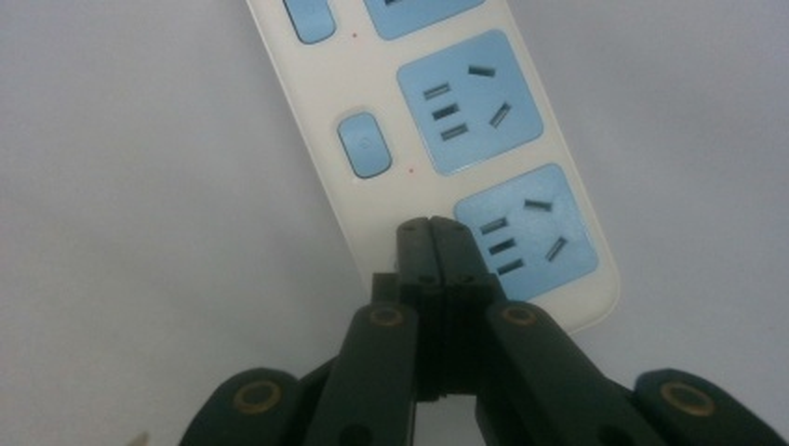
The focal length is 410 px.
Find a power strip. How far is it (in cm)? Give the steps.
Pixel: (410, 78)
Endpoints: (330, 199), (549, 109)
Span in pixels = √((549 − 330)² + (199 − 109)²) = 237 px
Actual span ≈ 6.8 cm
Distance from the camera = focal length × actual span ÷ span in pixels = 410 × 6.8 ÷ 237 = 11.8 cm
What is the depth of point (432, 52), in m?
0.12
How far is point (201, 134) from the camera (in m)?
0.14
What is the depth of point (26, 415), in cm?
14.1
